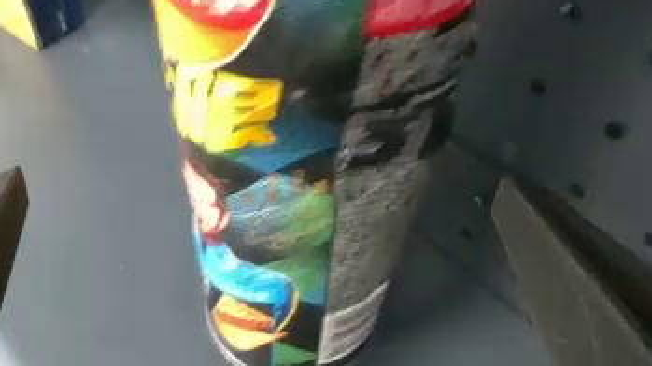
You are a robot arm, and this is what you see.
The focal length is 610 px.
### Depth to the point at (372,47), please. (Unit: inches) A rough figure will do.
5 inches.

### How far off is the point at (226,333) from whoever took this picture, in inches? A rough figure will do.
9 inches.

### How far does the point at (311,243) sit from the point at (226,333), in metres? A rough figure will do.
0.07 metres.

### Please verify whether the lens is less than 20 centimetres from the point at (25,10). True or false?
False.

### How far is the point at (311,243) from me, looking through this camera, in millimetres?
163 millimetres.

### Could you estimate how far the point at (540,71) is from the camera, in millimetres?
193 millimetres.

